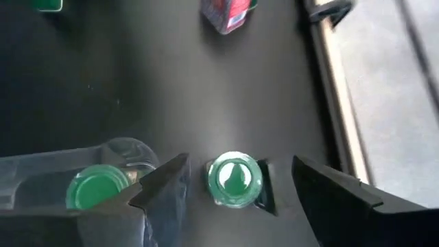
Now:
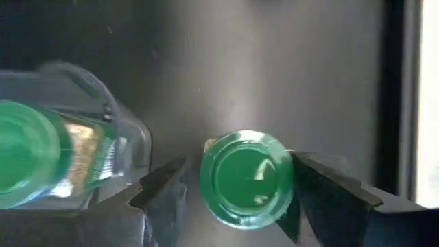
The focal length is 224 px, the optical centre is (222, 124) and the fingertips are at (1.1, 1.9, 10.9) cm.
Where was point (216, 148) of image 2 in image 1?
[213, 167]
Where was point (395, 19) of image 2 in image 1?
[313, 56]
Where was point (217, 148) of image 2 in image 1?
[214, 167]
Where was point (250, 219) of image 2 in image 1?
[240, 200]
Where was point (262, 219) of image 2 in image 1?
[247, 200]
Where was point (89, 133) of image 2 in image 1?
[135, 174]
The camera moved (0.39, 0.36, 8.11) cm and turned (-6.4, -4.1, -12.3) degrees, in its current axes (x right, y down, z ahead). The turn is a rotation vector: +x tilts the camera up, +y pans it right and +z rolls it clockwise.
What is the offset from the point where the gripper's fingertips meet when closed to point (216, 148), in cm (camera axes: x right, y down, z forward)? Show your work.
Same point in image 1: (213, 167)
Lens distortion: small
With the camera's turn undone = (213, 167) rotated by (6.4, 4.1, 12.3) degrees = (223, 140)
Shift in y = 140 − 148 = -8 px, too small to triangulate
Depth by eye ≈ 11.0 cm
Right of the camera = (x − centre x) × depth ÷ focal length = (216 − 222) × 11.0 ÷ 224 = -0.3 cm
Down from the camera = (y − centre y) × depth ÷ focal length = (148 − 124) × 11.0 ÷ 224 = 1.2 cm
Offset = (right, down, depth) − fingertips = (-0.3, 1.2, 11.0) − (1.1, 1.9, 10.9) = (-1.4, -0.7, 0.1) cm
Would the fingertips close on that exact spot? yes
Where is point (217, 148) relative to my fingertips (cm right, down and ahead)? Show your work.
Same point in image 1: (214, 167)
Lens distortion: small
With the camera's turn undone = (214, 167) rotated by (6.4, 4.1, 12.3) degrees = (224, 141)
Shift in x = 224 − 217 = 7 px, too small to triangulate
Depth by eye ≈ 11.0 cm
Right of the camera = (x − centre x) × depth ÷ focal length = (217 − 222) × 11.0 ÷ 224 = -0.2 cm
Down from the camera = (y − centre y) × depth ÷ focal length = (148 − 124) × 11.0 ÷ 224 = 1.2 cm
Offset = (right, down, depth) − fingertips = (-0.2, 1.2, 11.0) − (1.1, 1.9, 10.9) = (-1.3, -0.7, 0.1) cm
Would the fingertips close on that exact spot? yes
